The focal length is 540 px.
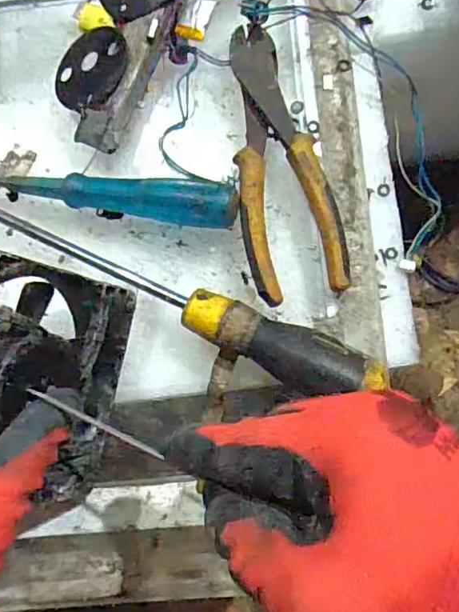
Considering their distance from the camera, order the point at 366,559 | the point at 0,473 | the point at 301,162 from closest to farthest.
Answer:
the point at 366,559, the point at 0,473, the point at 301,162

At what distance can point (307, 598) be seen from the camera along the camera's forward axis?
0.147 m

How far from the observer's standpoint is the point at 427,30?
1.143 feet

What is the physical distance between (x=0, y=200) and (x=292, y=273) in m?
0.194

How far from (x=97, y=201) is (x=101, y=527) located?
0.196m

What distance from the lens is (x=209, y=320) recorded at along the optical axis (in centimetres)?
30.4

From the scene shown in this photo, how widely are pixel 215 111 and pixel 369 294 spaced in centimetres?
15.2

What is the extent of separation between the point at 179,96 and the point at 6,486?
24.6 cm

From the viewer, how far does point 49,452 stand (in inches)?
9.77

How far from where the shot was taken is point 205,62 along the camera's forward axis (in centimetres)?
34.1

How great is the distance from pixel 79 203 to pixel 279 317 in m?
0.142

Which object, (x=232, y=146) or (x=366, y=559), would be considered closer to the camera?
(x=366, y=559)

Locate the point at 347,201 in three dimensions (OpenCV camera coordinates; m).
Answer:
(0.073, -0.065, 0.330)

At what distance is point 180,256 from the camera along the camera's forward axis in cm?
33.7

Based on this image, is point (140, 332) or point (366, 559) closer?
point (366, 559)

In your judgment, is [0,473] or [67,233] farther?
[67,233]

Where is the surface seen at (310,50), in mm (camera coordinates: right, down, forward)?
(52, -165, 343)

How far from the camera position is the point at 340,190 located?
0.331 meters

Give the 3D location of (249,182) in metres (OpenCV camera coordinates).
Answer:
(0.012, -0.074, 0.320)

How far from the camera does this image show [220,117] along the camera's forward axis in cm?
34.3

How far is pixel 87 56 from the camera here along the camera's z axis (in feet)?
1.118

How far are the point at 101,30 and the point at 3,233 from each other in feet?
0.471

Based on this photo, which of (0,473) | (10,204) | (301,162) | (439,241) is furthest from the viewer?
(439,241)
